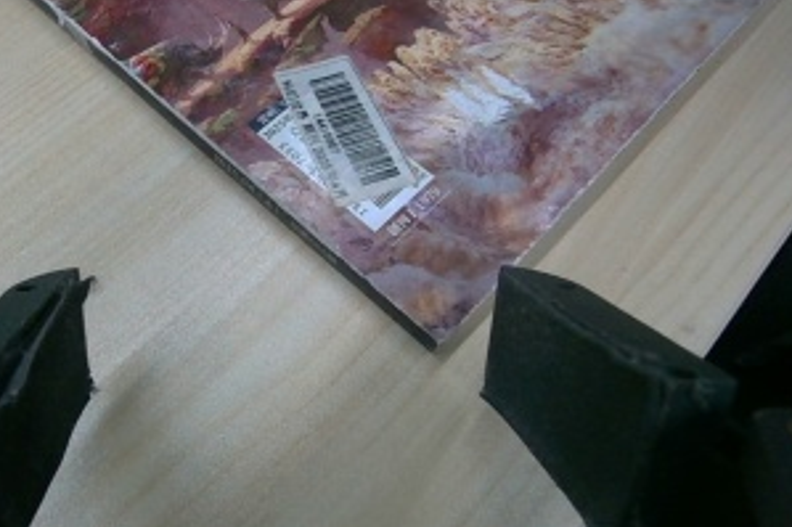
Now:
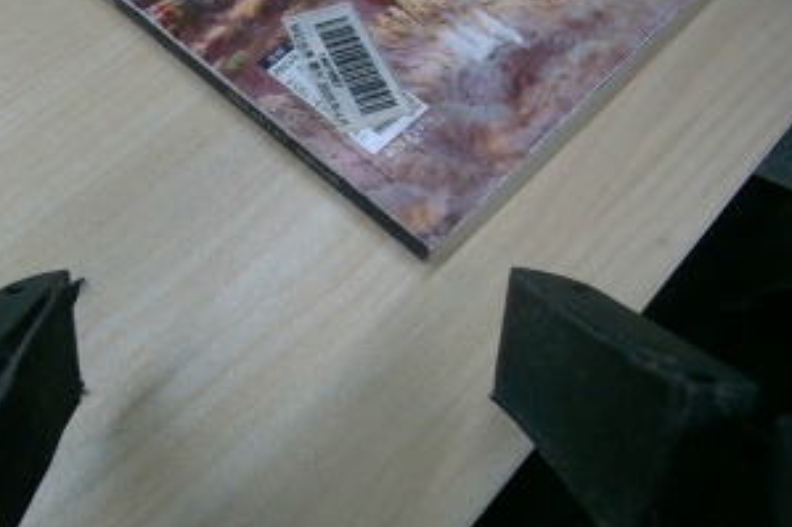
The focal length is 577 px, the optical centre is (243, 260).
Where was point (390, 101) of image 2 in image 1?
[392, 170]
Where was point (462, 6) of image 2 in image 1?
[466, 62]
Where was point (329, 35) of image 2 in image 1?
[325, 94]
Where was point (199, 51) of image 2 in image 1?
[184, 110]
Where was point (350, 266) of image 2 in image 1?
[350, 356]
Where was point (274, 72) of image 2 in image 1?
[265, 135]
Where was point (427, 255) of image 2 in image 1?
[435, 347]
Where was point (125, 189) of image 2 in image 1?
[102, 265]
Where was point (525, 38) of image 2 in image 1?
[536, 98]
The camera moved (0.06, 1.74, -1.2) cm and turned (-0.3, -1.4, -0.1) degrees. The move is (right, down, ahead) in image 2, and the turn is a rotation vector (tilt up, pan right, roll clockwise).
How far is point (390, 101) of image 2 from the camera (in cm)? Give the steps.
Same point in image 1: (392, 170)
Lens distortion: small
Without the rotation = (392, 170) rotated by (0.3, 1.4, 0.1) degrees = (407, 167)
Parallax in y = 167 − 101 = 66 px
Pixels from centre = 167 − 260 = -93 px
Depth = (focal length × move down − pixels from centre × move ahead) ÷ parallax = (577 × 1.74 − (-93) × (-1.2)) ÷ 66 = (1003.98 − 111.6) ÷ 66 = 892.38 ÷ 66 = 13.5 cm
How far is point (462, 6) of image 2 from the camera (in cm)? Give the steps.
Same point in image 1: (466, 62)
Lens distortion: small
Without the rotation = (466, 62) rotated by (0.3, 1.4, 0.1) degrees = (483, 57)
Parallax in y = 57 − 6 = 51 px
Pixels from centre = 57 − 260 = -203 px
Depth = (focal length × move down − pixels from centre × move ahead) ÷ parallax = (577 × 1.74 − (-203) × (-1.2)) ÷ 51 = (1003.98 − 243.6) ÷ 51 = 760.38 ÷ 51 = 14.9 cm
